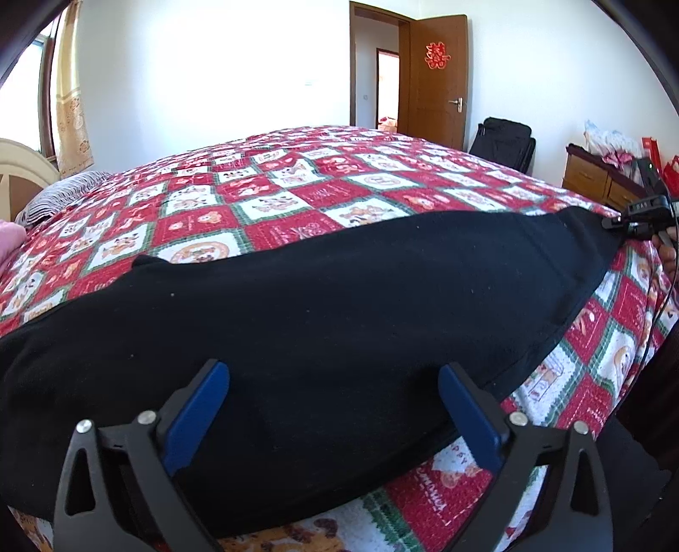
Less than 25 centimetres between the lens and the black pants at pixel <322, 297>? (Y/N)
Y

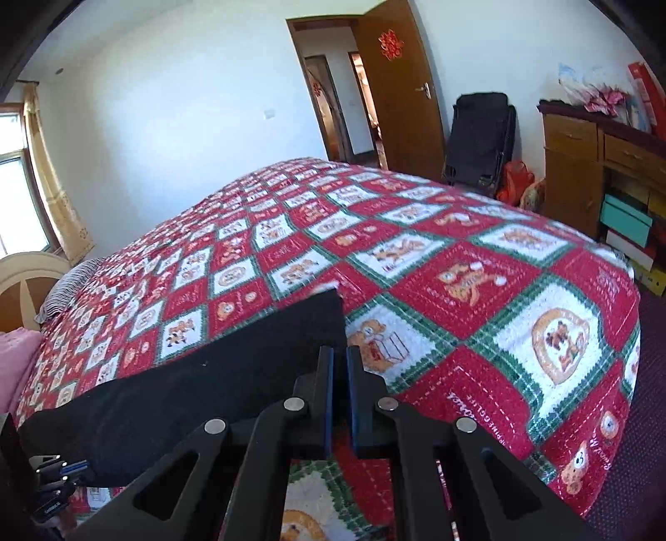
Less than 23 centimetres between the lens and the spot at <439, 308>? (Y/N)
Y

